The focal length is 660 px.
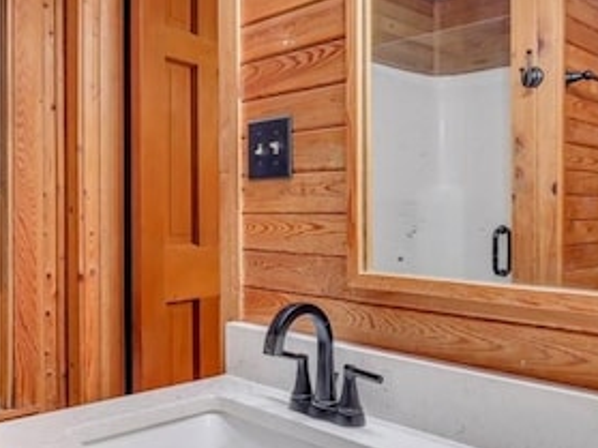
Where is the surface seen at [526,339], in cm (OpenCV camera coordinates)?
(33, 17, 104)

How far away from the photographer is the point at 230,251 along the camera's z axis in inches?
59.3

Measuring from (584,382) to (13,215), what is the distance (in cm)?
172

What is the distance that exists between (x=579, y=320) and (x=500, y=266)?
16 centimetres

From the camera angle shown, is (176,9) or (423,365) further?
(176,9)

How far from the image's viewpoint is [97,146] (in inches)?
83.3

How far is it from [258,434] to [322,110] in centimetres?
63

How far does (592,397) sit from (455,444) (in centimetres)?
22

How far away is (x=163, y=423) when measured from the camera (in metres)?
1.19

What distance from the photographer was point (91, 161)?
6.91 ft

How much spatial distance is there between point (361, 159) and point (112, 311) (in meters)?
1.25

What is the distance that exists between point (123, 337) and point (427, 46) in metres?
1.46

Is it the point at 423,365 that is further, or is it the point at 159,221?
the point at 159,221

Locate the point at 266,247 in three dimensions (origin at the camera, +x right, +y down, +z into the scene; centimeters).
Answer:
(-8, 5, 144)

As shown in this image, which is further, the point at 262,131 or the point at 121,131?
the point at 121,131

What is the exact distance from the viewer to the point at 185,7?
7.68 ft

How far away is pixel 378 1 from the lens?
126cm

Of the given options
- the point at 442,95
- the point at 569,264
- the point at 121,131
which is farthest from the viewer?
the point at 121,131

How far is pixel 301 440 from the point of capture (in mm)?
1129

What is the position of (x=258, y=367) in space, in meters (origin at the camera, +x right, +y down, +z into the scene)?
(-0.09, 0.30, 1.39)

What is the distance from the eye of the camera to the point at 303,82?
4.42 feet

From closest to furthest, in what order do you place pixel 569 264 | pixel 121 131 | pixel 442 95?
1. pixel 569 264
2. pixel 442 95
3. pixel 121 131

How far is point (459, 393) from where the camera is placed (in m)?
1.07
